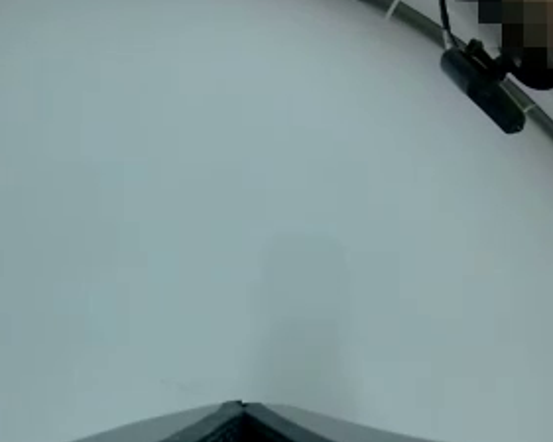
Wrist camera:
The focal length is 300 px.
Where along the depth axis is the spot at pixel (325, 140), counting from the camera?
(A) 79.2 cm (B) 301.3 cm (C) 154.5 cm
A
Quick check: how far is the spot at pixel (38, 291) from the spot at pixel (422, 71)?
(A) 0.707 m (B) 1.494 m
B
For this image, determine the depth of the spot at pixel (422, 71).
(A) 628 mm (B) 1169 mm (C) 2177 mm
B
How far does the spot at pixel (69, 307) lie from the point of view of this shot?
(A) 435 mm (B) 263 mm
A
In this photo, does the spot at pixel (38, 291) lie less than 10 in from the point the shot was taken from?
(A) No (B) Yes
A
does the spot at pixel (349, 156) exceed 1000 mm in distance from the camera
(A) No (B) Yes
A
